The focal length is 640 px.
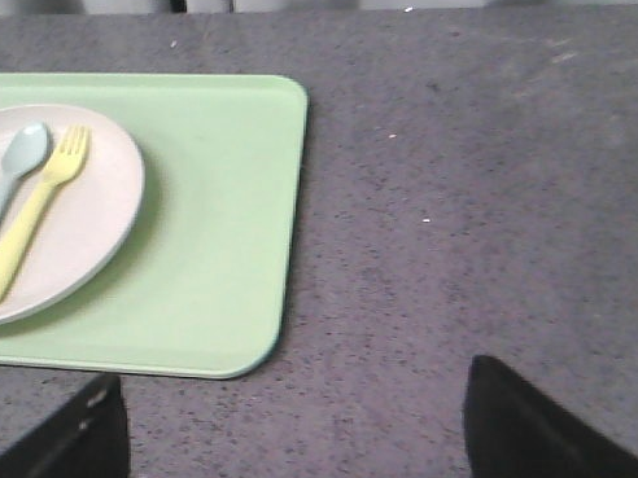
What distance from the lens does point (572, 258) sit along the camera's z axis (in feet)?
1.326

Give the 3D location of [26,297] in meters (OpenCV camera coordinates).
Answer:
(-0.188, 0.037, 0.404)

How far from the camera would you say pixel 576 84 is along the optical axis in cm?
50.2

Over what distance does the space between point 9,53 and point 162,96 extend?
0.551ft

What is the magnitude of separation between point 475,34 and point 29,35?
40.3 cm

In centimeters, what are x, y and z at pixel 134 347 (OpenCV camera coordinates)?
(-11.0, 6.5, 37.7)

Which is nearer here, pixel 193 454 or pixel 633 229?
pixel 193 454

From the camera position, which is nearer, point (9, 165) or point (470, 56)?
point (9, 165)

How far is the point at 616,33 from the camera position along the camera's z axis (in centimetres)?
53.7

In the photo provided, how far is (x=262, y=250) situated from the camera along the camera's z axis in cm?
41.7

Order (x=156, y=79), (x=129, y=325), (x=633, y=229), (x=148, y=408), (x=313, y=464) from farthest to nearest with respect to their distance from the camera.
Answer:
1. (x=156, y=79)
2. (x=633, y=229)
3. (x=129, y=325)
4. (x=148, y=408)
5. (x=313, y=464)

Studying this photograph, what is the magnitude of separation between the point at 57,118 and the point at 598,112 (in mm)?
406

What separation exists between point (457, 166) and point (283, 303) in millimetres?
163

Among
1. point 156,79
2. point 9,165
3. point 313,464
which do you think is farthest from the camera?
point 156,79

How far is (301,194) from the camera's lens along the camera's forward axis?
447mm

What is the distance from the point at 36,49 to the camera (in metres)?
0.570

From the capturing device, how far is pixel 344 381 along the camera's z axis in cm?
36.0

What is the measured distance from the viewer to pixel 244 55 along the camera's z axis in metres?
0.550

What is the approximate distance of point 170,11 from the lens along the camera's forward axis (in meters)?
0.617

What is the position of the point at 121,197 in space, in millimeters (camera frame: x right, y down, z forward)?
(-142, -30, 454)

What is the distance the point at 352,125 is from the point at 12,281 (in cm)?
26.5

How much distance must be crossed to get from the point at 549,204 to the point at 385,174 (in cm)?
10.9

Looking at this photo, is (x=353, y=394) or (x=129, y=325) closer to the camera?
(x=353, y=394)
